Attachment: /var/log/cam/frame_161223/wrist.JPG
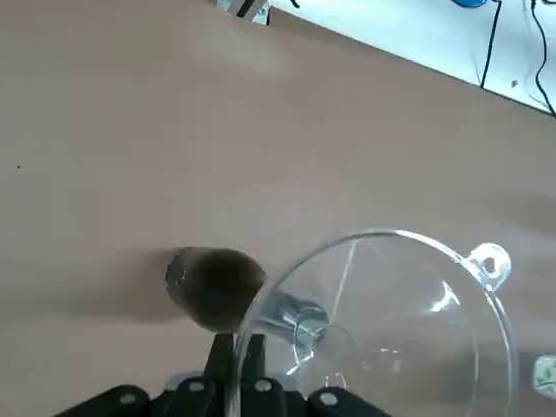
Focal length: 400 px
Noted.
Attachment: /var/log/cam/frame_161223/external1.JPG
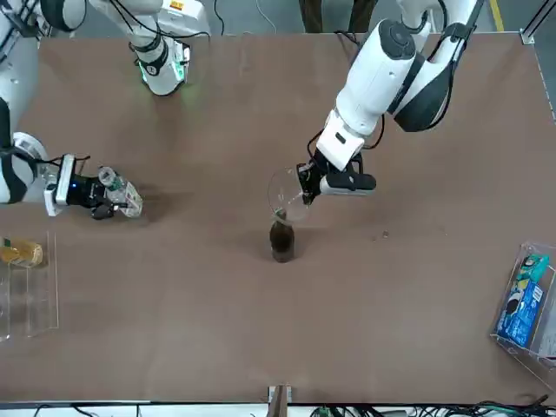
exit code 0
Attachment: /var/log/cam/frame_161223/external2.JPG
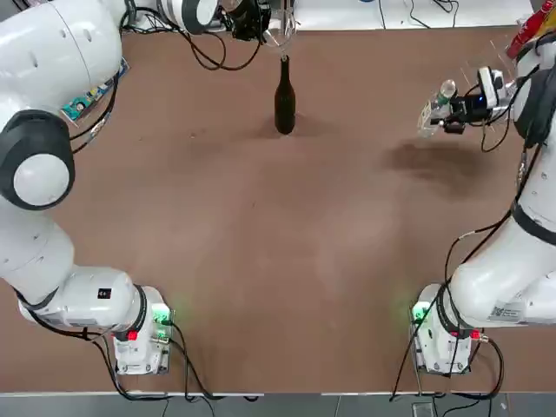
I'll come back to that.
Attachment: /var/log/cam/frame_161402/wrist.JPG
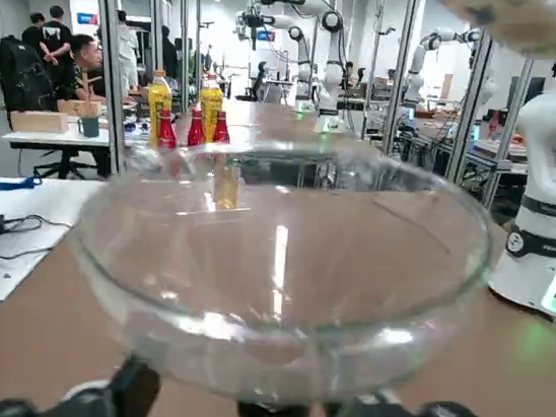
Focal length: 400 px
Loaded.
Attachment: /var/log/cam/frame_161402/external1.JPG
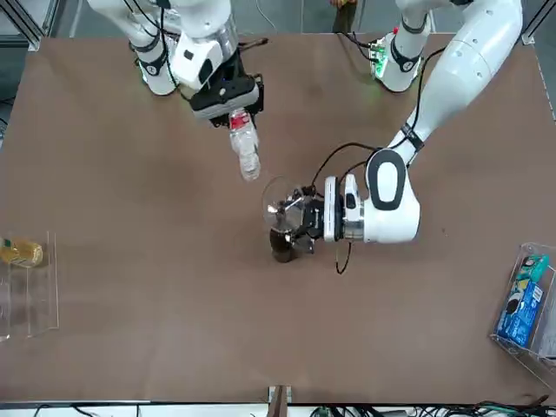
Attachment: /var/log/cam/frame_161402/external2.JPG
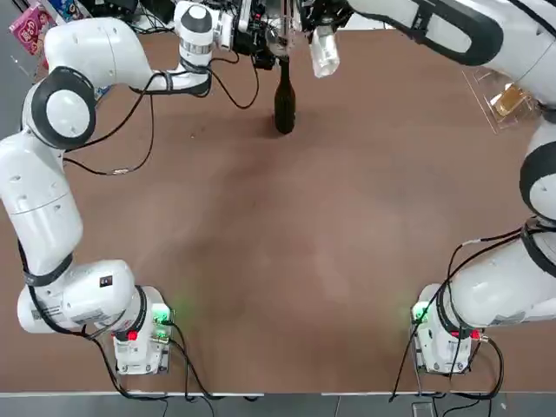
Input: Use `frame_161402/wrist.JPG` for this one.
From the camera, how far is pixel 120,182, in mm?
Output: Approximately 128 mm
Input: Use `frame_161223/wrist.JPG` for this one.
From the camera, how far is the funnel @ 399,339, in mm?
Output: Approximately 197 mm
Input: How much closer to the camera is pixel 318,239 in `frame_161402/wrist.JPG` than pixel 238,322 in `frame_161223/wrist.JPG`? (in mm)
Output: 185 mm
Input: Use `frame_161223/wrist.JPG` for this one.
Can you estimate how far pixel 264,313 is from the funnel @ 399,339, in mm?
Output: Approximately 77 mm
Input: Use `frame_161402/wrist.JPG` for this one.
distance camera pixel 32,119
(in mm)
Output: Approximately 1983 mm
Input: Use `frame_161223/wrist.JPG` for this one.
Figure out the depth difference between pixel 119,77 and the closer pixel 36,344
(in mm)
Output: Approximately 64 mm
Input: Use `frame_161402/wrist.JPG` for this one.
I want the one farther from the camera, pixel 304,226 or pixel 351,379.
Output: Pixel 304,226
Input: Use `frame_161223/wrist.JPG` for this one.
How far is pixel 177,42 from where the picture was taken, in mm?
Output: Approximately 520 mm
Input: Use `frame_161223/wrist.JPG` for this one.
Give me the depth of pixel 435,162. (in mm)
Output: Approximately 696 mm
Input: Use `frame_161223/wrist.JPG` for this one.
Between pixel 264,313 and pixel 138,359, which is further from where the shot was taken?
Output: Pixel 138,359
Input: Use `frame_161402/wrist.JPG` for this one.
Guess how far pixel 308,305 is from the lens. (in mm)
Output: Approximately 154 mm
